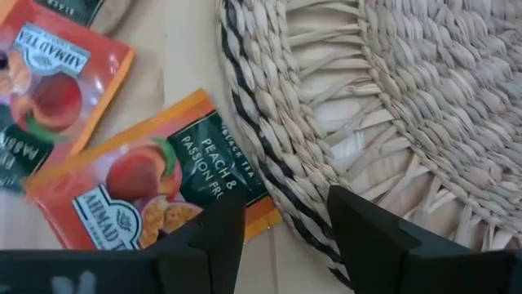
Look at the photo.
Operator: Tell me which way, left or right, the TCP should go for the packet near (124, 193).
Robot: left
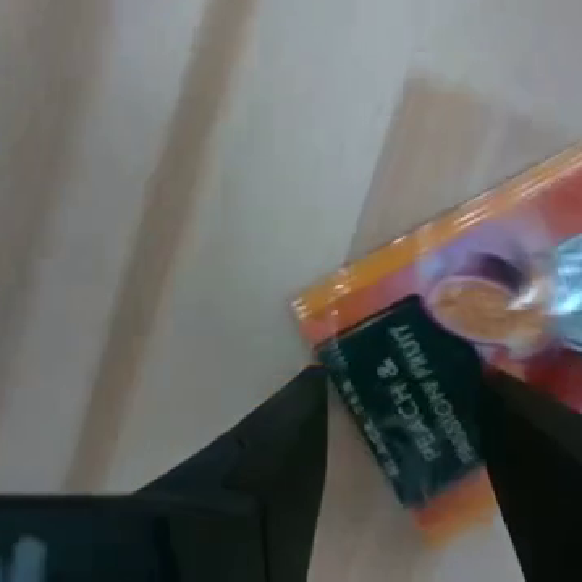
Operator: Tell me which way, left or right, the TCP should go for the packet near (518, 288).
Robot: right
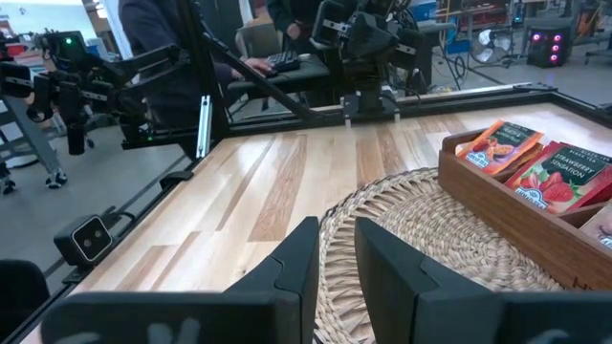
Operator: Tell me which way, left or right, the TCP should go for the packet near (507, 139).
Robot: right
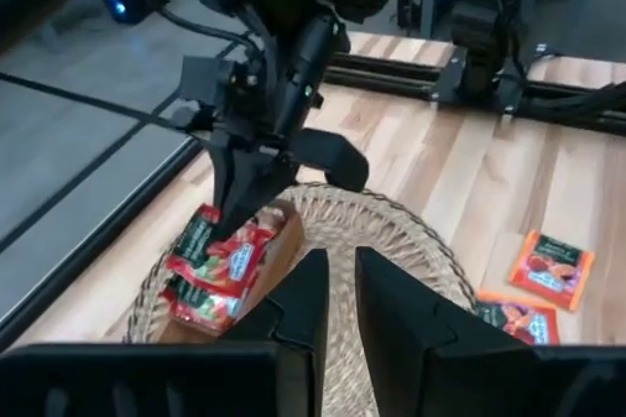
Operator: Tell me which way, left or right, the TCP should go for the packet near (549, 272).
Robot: right
